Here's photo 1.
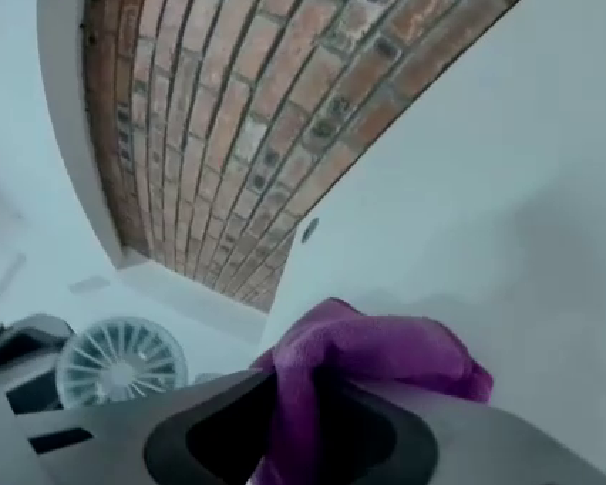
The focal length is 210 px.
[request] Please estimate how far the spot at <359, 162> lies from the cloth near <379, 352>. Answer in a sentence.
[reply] That's roughly 38.2 centimetres.
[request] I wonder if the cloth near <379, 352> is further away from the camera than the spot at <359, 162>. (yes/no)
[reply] no
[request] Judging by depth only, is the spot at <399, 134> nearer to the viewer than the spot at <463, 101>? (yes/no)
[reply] no
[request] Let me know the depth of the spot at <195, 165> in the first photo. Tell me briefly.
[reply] 51.3 centimetres or so.
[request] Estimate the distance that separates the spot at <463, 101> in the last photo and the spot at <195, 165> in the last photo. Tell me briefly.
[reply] 56.3 centimetres or so.
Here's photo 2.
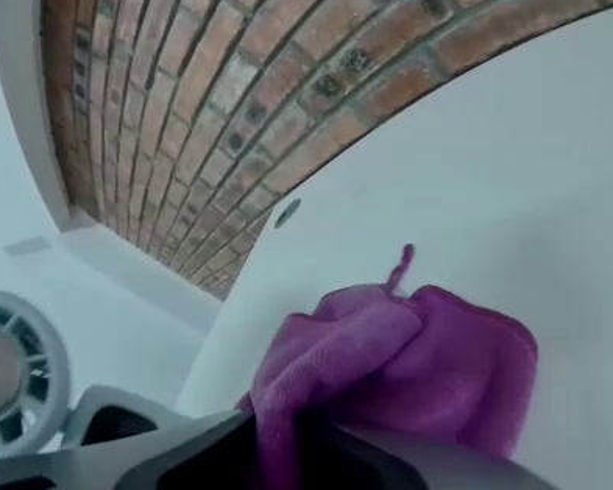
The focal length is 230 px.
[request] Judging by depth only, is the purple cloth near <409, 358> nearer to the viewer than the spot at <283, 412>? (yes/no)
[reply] no
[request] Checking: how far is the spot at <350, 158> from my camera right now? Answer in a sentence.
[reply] The camera is 35.4 centimetres from the spot at <350, 158>.
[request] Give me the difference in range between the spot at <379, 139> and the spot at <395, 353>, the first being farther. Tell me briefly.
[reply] Something like 21.1 centimetres.
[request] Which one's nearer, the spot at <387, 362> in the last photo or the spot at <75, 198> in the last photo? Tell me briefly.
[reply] Looks like the spot at <387, 362> in the last photo.
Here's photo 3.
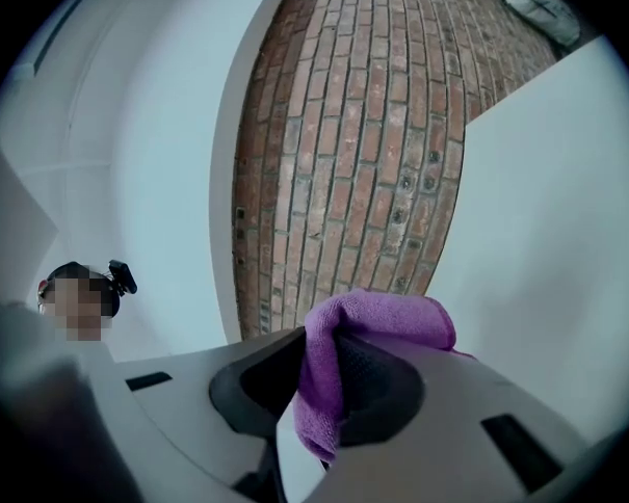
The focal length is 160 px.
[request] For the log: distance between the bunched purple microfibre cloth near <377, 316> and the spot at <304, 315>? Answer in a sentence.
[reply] It's about 54.4 centimetres.
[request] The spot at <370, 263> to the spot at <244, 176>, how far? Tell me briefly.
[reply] Roughly 51.3 centimetres.
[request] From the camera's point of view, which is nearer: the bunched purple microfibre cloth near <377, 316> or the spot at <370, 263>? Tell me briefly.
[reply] The bunched purple microfibre cloth near <377, 316>, it seems.
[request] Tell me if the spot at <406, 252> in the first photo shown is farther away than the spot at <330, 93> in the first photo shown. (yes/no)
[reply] no
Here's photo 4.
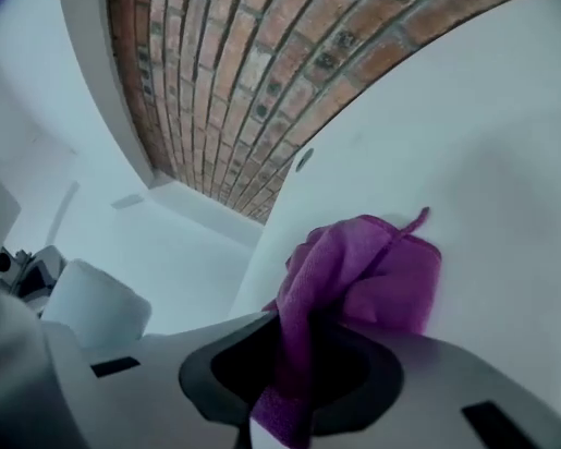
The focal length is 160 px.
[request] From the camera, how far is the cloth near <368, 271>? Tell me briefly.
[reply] Roughly 10.1 centimetres from the viewpoint.
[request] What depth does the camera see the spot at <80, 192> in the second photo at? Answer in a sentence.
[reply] Its depth is about 73.5 centimetres.
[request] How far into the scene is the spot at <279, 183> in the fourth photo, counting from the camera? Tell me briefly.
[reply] Around 66.9 centimetres.
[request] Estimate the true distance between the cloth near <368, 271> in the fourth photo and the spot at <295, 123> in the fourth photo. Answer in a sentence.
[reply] I'd say 40.9 centimetres.
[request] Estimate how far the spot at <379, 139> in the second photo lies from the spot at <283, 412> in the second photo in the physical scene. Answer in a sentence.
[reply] The distance is about 33.5 centimetres.
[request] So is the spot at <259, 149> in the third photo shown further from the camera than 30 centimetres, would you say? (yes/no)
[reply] yes
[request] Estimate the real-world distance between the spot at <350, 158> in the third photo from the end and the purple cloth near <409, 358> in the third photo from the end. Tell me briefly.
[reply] Around 31.1 centimetres, point to point.
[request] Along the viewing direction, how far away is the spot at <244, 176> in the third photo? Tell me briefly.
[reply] Maybe 49.6 centimetres.
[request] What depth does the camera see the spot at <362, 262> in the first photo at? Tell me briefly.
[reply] Somewhere near 23.8 centimetres.
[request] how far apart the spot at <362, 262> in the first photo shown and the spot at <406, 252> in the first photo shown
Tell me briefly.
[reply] Roughly 6.1 centimetres in a straight line.
